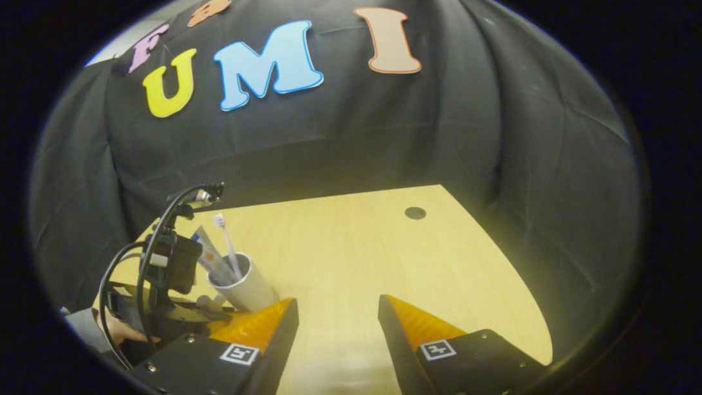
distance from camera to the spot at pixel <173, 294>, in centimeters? 24.3 centimeters.
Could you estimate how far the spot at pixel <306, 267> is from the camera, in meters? 0.363 meters.
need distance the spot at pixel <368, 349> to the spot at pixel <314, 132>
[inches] 23.3 inches.
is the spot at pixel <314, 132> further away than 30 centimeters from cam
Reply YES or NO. YES.
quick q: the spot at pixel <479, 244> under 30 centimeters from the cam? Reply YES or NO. NO.
